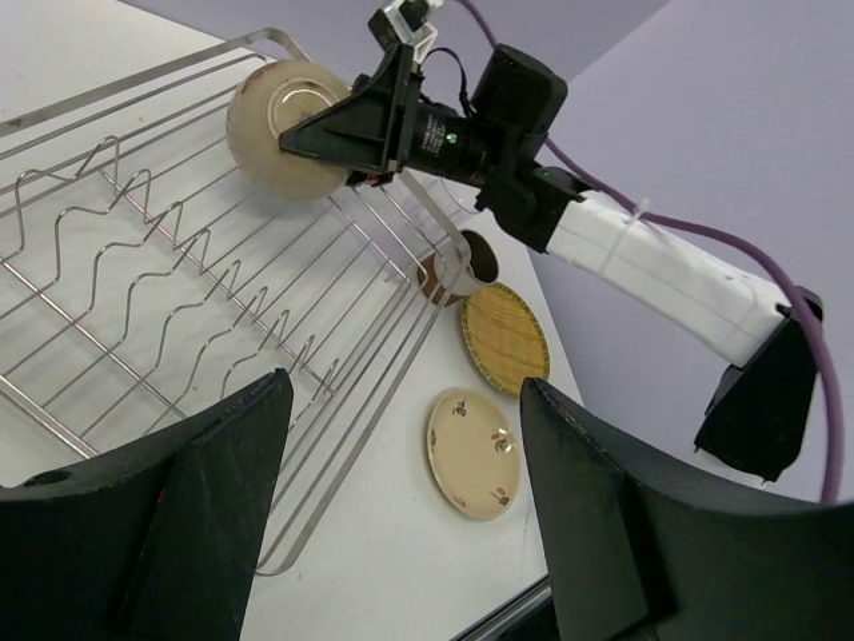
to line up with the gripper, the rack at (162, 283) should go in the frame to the right.
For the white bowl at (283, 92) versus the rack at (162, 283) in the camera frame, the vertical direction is up.
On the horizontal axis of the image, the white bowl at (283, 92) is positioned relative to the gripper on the left.
